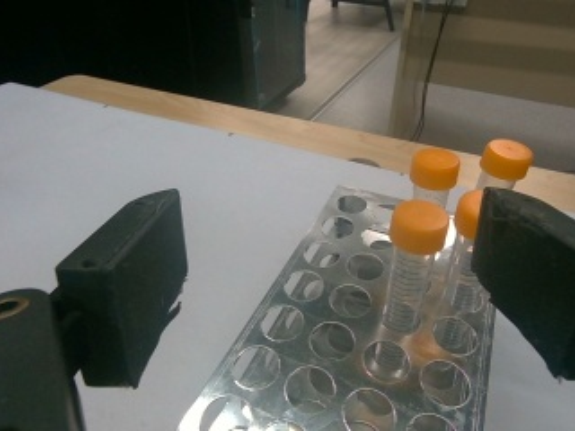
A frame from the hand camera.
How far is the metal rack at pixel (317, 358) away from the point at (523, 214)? The vector from the metal rack at pixel (317, 358) to the point at (523, 214) has a length of 10.7cm.
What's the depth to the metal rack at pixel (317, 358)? The distance between the lens and the metal rack at pixel (317, 358) is 16.2cm.
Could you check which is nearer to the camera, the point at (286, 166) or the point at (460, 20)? Of the two, the point at (286, 166) and the point at (460, 20), the one nearest the camera is the point at (286, 166).
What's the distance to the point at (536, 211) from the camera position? The z-distance from the camera to the point at (536, 211) is 8.4cm.
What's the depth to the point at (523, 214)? The point at (523, 214) appears at a camera distance of 8.3cm.
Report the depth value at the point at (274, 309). The camera sees the point at (274, 309) at a depth of 17.9cm.
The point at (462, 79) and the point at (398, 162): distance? The vector from the point at (462, 79) to the point at (398, 162) has a length of 112.2cm.
